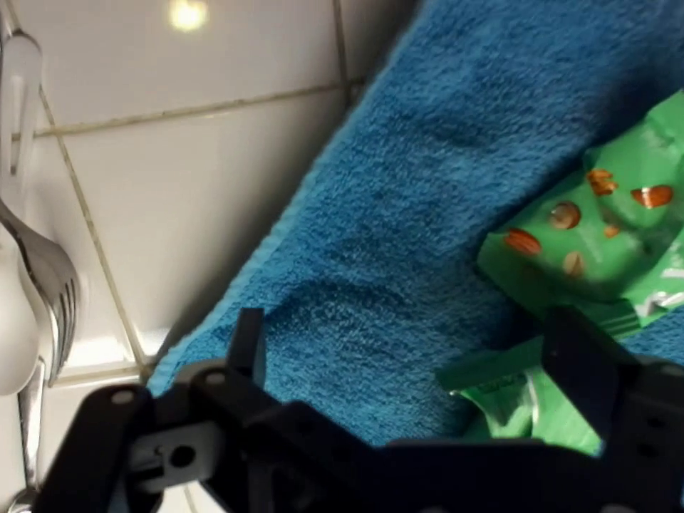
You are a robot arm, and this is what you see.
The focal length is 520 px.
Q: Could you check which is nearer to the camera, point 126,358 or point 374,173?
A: point 374,173
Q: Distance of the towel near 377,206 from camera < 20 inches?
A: Yes.
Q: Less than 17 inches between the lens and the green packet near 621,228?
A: Yes.
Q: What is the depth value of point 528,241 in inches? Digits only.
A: 8.3
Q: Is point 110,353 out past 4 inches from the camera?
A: Yes.
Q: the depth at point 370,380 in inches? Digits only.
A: 8.8
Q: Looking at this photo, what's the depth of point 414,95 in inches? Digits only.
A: 7.7
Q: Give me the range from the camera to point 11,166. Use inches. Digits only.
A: 7.7
